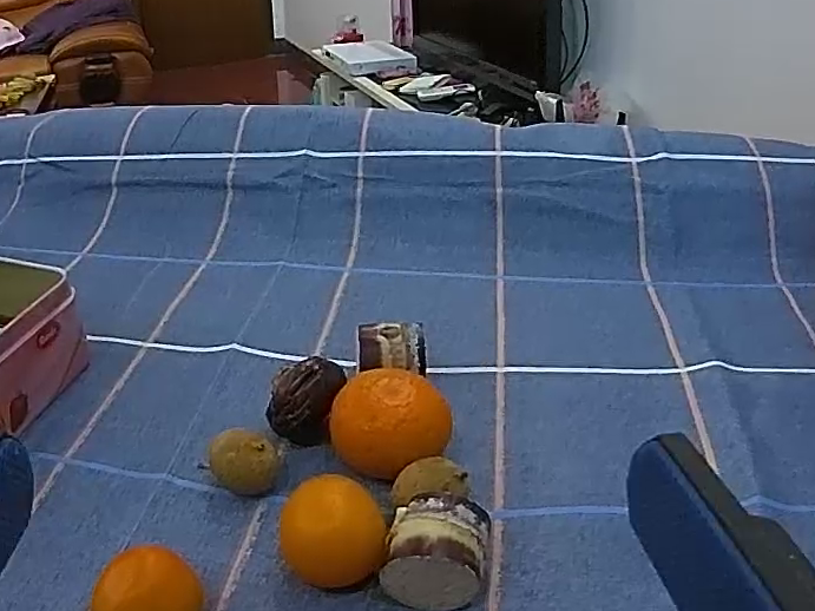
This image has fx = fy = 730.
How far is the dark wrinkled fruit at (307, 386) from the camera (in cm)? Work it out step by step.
Actual span: about 3.6 cm
Opposite edges: (289, 441), (317, 357)
Apparent span = sqrt((317 - 289)^2 + (441 - 357)^2) = 89 px
Depth = focal length * actual span / apparent span = 730 * 3.6 / 89 = 29.5 cm
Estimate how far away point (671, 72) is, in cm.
139.3
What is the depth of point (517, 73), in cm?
174.5
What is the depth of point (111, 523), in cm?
25.1
